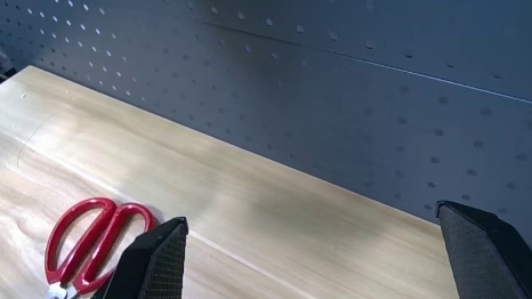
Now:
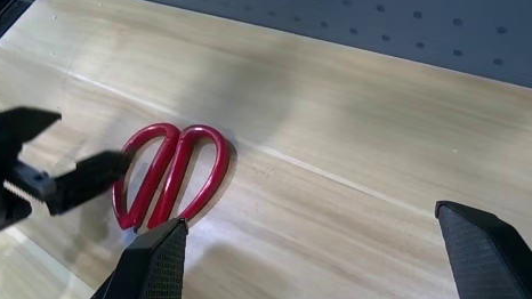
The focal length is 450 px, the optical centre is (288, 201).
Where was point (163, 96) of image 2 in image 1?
[109, 176]
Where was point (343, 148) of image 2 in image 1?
[247, 236]
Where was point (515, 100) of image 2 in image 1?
[380, 215]
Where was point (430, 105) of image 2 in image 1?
[319, 211]
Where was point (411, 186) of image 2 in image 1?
[295, 271]
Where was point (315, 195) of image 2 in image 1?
[220, 270]
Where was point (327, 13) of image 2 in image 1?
[249, 131]
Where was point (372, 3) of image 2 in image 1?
[282, 130]
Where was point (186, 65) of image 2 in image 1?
[132, 153]
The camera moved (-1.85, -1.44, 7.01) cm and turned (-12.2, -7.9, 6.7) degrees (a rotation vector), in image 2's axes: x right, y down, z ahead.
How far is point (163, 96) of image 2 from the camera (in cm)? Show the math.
In image 1: (109, 176)
Lens distortion: small
Without the rotation = (109, 176) rotated by (12.2, 7.9, -6.7) degrees = (166, 98)
Shift in x = 166 − 163 = 3 px, too small to triangulate
Depth by eye ≈ 34.3 cm
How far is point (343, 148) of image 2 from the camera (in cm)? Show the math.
In image 1: (247, 236)
Lens distortion: small
Without the rotation = (247, 236) rotated by (12.2, 7.9, -6.7) degrees = (308, 141)
Shift in x = 308 − 343 = -35 px
Pixels from centre = 308 − 288 = 20 px
Depth = (focal length × move right − pixels from centre × move ahead) ÷ shift = (450 × (-1.85) − 20 × 7.01) ÷ (-35) = (-832.5 − 140.2) ÷ (-35) = -972.7 ÷ (-35) = 27.8 cm
